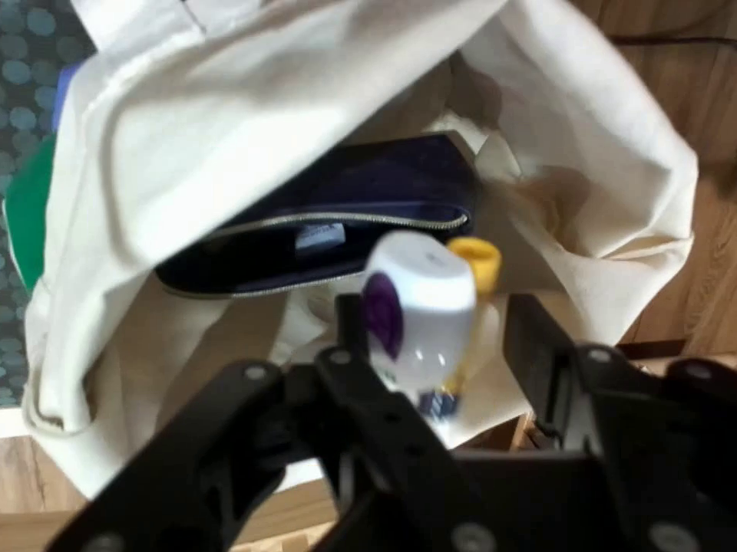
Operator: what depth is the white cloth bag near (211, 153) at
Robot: 14.2 centimeters.
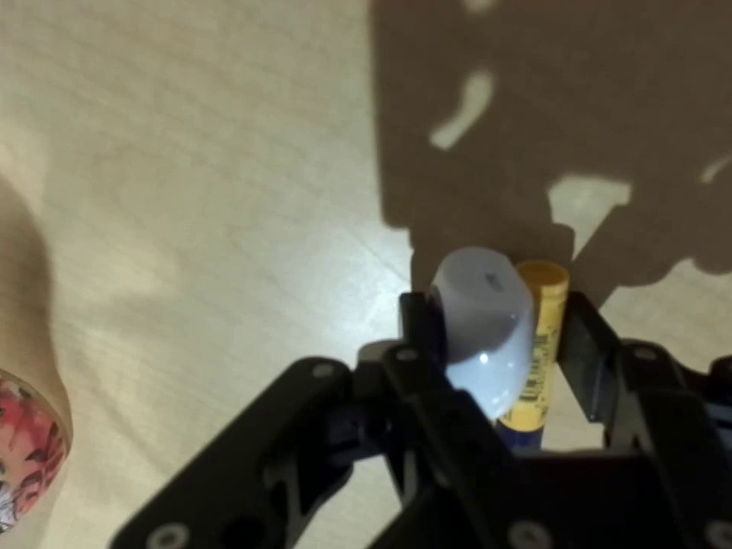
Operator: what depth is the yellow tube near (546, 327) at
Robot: 15.5 centimeters.
